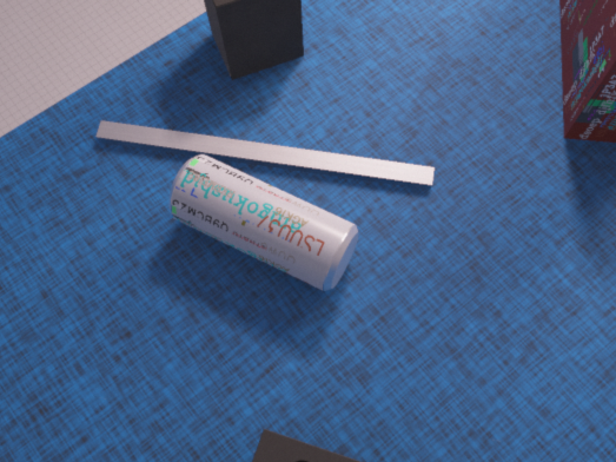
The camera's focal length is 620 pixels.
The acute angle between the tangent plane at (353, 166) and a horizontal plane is 1°.
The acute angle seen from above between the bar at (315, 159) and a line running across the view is 10°.
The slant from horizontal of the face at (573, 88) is 90°.
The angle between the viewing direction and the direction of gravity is 24°.
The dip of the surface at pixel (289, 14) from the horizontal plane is 90°.
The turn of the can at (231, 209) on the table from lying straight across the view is 28°.
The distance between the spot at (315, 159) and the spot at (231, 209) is 4 inches.
